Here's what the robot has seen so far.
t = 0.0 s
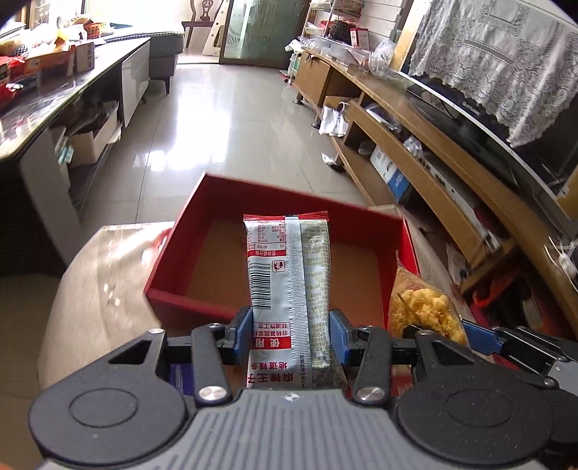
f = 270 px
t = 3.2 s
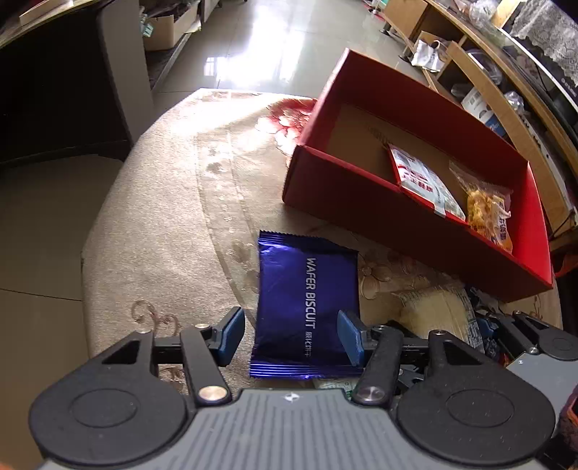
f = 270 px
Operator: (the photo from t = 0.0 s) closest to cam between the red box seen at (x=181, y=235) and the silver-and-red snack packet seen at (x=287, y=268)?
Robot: The silver-and-red snack packet
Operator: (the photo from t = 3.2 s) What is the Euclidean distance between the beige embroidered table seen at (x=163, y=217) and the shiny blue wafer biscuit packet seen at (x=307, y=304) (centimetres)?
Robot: ~13cm
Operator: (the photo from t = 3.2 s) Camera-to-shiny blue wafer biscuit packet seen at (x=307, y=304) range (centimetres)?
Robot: ~18cm
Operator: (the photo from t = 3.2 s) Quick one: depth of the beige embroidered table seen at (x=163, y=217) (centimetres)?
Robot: ~19cm
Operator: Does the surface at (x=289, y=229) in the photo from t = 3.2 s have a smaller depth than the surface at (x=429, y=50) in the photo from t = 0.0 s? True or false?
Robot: True
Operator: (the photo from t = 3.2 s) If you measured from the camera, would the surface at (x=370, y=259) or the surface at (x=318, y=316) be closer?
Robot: The surface at (x=318, y=316)
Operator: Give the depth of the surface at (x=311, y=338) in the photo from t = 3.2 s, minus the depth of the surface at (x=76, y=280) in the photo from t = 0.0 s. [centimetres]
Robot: -8cm
